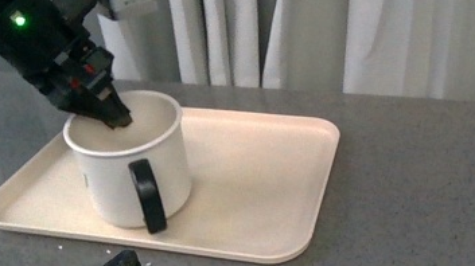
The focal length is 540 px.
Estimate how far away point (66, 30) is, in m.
0.389
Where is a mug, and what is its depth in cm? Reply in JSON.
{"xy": [124, 156], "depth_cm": 41.3}
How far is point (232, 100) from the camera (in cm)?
68.0
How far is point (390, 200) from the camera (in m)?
0.500
